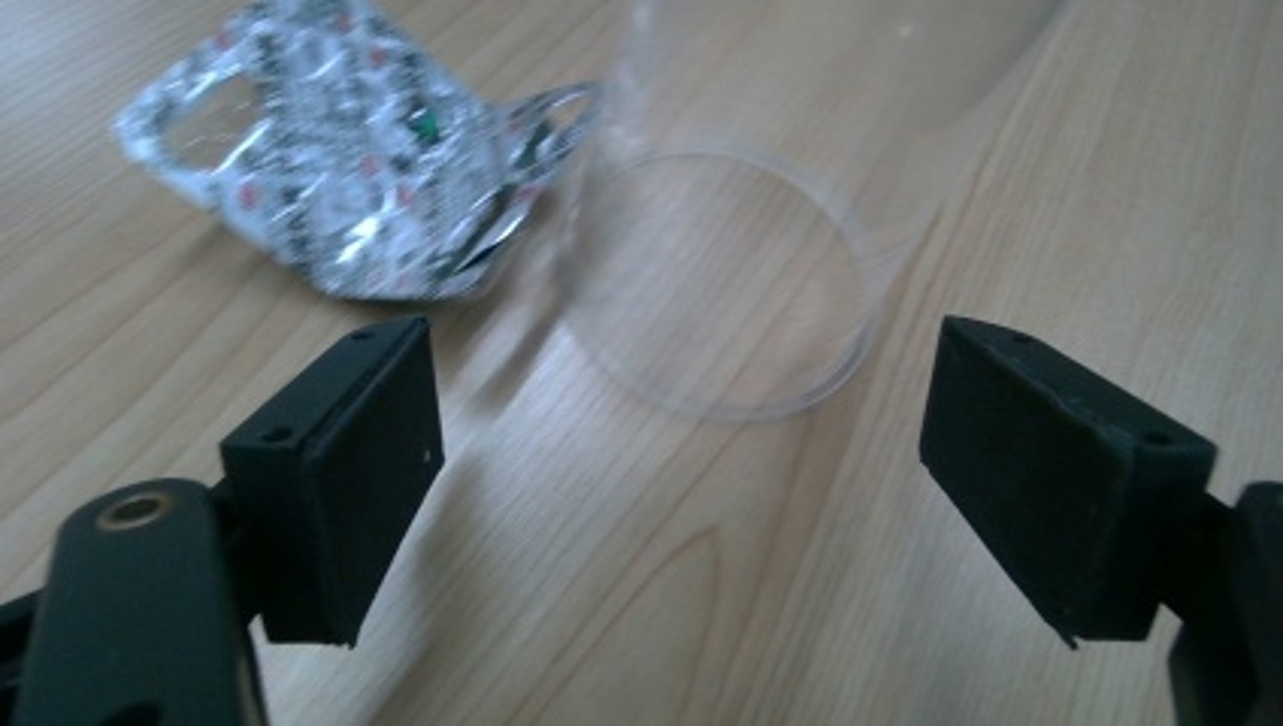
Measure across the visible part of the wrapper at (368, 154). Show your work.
Actual span ≈ 7.6 cm
Edges: (156, 79), (529, 212)
Span in the image = √((529 − 156)² + (212 − 79)²) = 396 px
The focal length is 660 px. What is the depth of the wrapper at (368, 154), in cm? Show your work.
Depth = focal length × actual span / span in the image = 660 × 7.6 / 396 = 12.7 cm
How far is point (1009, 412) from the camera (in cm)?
8.3
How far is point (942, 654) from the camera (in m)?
0.11
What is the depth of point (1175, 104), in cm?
18.1
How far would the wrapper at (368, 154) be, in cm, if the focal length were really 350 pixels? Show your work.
Depth = focal length × actual span / span in the image = 350 × 7.6 / 396 = 6.7 cm
